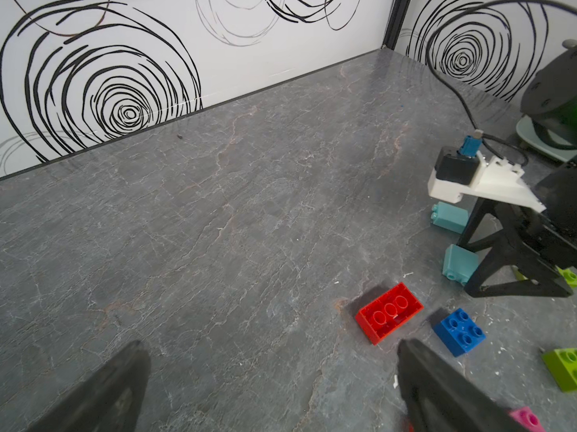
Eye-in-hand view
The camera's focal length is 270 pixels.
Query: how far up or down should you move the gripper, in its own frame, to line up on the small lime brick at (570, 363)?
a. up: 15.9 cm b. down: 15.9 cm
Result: b
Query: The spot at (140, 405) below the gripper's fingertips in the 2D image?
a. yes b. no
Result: a
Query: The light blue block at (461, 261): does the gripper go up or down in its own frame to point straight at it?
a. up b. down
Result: b
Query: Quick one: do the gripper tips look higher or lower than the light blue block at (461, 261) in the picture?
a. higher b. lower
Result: b
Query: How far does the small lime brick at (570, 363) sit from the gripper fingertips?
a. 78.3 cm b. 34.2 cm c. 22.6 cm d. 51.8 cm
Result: b
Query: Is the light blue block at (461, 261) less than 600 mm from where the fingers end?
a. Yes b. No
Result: a
